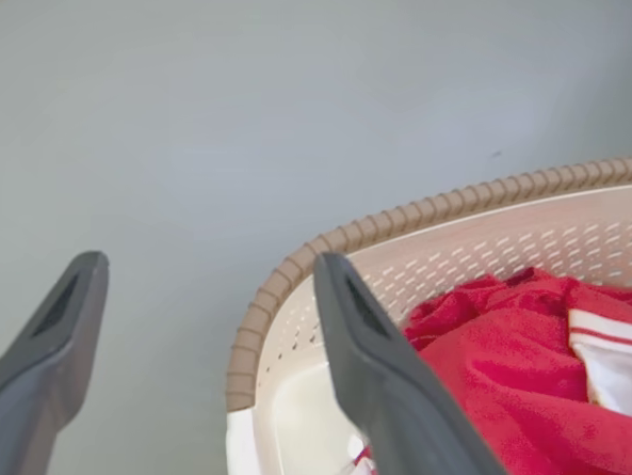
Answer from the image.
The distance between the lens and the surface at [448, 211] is 23 centimetres.
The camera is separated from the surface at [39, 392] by 7 centimetres.
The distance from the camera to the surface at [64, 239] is 32 centimetres.
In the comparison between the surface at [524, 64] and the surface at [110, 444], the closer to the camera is the surface at [110, 444].
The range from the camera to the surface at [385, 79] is 43 centimetres.
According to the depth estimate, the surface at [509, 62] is 46 centimetres from the camera.
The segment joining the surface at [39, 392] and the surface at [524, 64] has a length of 47 centimetres.
